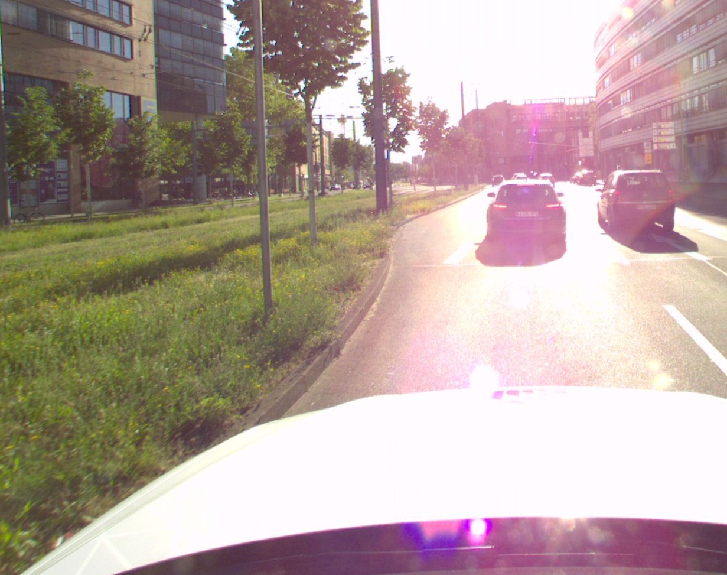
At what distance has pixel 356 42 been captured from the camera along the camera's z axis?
1088cm

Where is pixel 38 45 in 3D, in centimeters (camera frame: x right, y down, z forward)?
(-2373, -1843, 4928)

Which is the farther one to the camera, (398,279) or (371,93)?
(371,93)

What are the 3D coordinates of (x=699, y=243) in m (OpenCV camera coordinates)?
(7.03, -0.72, 10.85)

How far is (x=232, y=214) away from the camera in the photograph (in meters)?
33.8

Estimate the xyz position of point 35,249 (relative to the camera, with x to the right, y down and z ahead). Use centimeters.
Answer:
(-929, -141, 2067)

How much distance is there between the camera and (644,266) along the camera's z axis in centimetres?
860

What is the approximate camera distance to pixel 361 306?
22.0ft

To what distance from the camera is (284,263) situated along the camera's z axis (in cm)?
1048

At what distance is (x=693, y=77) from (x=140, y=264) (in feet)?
141

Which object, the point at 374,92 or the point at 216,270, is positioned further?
the point at 374,92

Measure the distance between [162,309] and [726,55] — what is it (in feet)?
136

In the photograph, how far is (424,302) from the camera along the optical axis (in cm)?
732

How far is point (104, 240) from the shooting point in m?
22.9

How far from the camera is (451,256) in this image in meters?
11.0

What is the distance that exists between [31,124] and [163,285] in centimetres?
3469

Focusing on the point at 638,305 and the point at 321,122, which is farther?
the point at 321,122

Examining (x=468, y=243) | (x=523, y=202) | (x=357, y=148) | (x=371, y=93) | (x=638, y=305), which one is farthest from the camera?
(x=357, y=148)

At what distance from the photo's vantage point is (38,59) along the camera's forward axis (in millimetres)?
49361

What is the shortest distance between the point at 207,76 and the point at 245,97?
9.28 meters

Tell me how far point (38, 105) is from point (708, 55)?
148 feet

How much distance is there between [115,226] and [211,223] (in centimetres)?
440

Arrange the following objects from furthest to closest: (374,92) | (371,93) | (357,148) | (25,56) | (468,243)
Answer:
(357,148)
(25,56)
(371,93)
(374,92)
(468,243)
